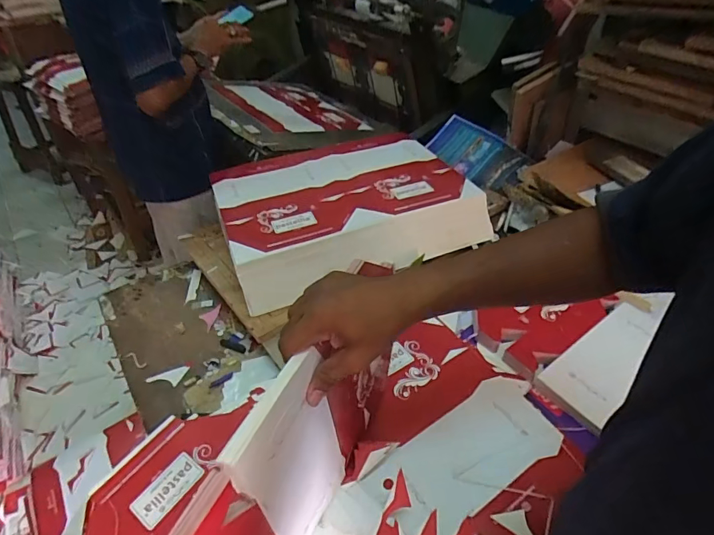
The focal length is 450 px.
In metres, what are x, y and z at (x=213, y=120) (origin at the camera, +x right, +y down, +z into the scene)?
(-0.460, -0.474, 1.433)

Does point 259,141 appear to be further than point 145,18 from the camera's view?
Yes

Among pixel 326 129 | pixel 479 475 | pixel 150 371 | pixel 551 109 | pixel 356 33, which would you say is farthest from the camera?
pixel 356 33

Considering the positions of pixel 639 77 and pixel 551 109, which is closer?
pixel 639 77

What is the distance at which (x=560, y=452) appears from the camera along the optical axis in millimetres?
616

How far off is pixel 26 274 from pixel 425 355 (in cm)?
228.3

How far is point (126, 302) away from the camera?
39.07 inches

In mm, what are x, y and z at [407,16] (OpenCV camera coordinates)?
(145, -720, 1281)

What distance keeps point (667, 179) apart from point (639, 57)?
762mm

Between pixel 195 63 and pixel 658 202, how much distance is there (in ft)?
3.97

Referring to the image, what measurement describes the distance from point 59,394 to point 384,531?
1615 mm

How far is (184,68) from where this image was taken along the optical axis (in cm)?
117.1

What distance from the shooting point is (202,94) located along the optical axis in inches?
52.76

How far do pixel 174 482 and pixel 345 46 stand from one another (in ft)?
5.36

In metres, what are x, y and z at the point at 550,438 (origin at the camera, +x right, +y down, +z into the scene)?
(0.272, 0.241, 0.633)

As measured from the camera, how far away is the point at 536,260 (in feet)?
1.37

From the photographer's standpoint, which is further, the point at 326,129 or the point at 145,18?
the point at 326,129

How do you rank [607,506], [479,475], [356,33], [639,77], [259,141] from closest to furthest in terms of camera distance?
[607,506] < [479,475] < [639,77] < [259,141] < [356,33]

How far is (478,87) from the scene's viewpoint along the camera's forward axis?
1.38 m

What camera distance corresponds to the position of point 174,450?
61.9cm

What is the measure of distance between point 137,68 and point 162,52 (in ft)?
0.27

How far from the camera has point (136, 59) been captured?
1.07m

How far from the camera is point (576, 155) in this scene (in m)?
1.10
